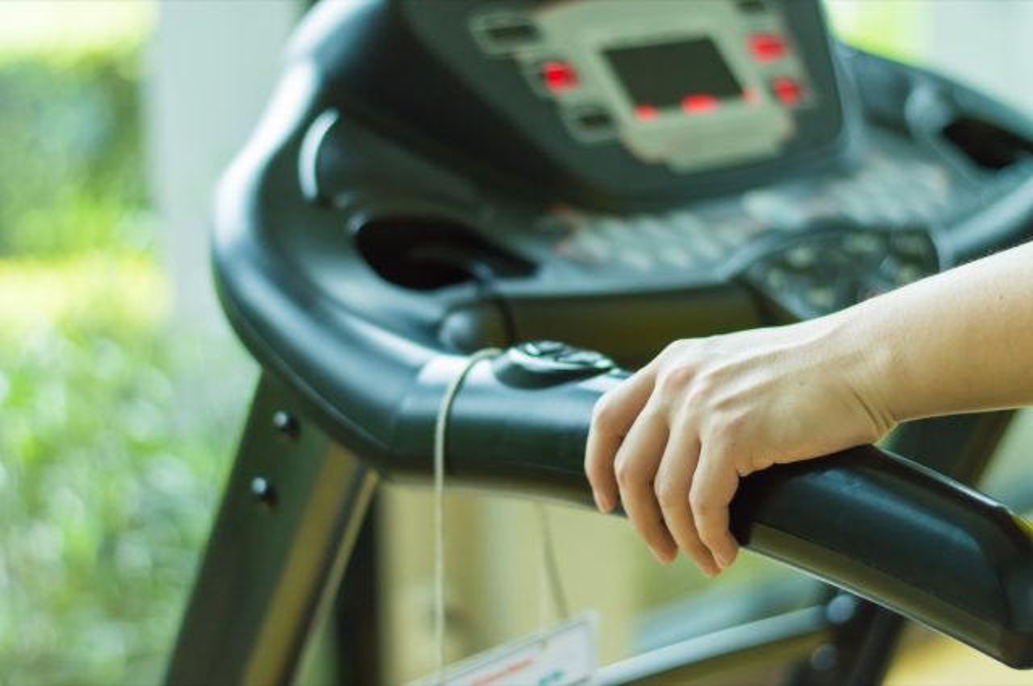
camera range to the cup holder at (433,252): 1.50 meters
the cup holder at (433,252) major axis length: 0.10 meters
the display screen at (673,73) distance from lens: 1.60 meters
